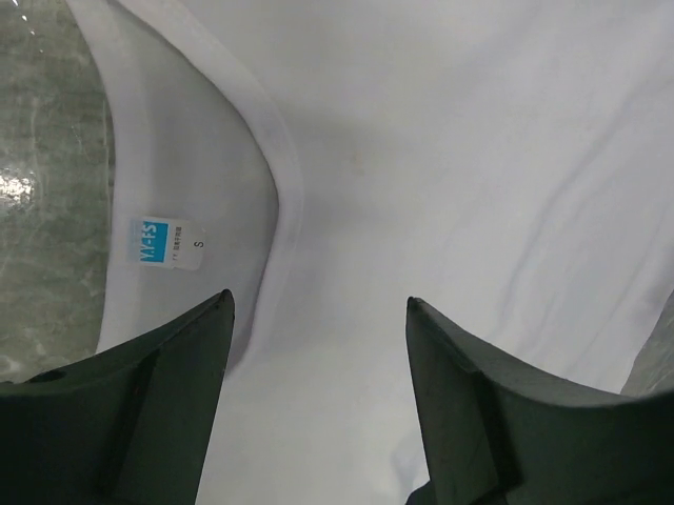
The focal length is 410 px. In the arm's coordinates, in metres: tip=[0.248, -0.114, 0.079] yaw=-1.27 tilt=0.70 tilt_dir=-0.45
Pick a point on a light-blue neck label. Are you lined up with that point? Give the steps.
Light-blue neck label: pixel (161, 243)
Spot straight below the gripper: (255, 243)
Gap right in the image ≈ -0.044 m
Gap up in the image ≈ 0.007 m
Image right, in the arm's axes = (cos(yaw), sin(yaw)) = (cos(-1.27), sin(-1.27)) = (0.296, -0.955)
Image up, in the arm's axes = (-sin(yaw), cos(yaw)) = (0.955, 0.296)
Move = gap right × image right + gap up × image up = -0.044 × (0.296, -0.955) + 0.007 × (0.955, 0.296) = (-0.006, 0.044) m
Target = tip + move = (0.248, -0.114) + (-0.006, 0.044) = (0.242, -0.070) m
Length of the move = √((-0.006)² + 0.044²) = 0.044 m
Lined up (within 0.02 m)? 0.044 ≥ 0.02, so no
